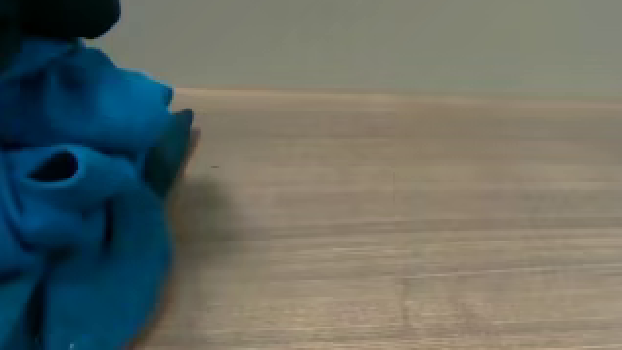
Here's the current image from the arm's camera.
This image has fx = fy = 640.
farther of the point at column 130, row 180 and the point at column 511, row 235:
point at column 511, row 235
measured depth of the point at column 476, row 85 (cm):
63
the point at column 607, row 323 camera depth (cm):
36
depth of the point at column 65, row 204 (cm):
29
